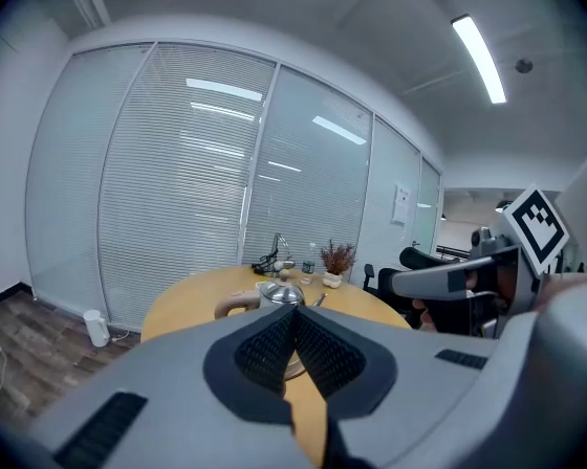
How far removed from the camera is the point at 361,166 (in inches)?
54.85

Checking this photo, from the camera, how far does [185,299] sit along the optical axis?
0.483m

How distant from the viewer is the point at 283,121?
105.5cm

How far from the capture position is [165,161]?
796 millimetres

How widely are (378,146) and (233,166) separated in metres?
1.523

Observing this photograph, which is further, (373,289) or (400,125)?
(400,125)

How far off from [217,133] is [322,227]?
1.061m

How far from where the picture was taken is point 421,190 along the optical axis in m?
1.965

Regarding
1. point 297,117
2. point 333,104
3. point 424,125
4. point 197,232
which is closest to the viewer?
point 197,232

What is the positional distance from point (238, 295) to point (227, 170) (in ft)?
3.060

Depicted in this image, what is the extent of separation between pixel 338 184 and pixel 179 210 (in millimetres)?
1231

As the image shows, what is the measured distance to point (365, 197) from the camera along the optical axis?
1.453 metres

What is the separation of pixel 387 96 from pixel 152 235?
2.874m

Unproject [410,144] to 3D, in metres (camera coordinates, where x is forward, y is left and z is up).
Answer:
(1.737, -1.647, 1.261)

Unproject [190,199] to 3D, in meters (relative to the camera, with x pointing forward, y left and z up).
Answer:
(0.907, 0.669, 0.225)

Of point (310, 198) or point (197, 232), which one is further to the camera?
point (310, 198)

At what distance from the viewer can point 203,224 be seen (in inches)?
38.03

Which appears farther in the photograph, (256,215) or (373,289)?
(373,289)

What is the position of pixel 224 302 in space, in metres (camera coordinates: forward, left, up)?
(0.291, 0.138, -0.137)

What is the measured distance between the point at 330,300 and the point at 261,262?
0.618 metres

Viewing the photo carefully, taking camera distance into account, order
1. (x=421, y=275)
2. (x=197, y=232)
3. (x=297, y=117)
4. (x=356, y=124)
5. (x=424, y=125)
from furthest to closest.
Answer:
(x=424, y=125) > (x=356, y=124) > (x=297, y=117) > (x=197, y=232) > (x=421, y=275)

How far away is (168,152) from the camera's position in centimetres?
79.3

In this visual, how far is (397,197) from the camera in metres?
1.686
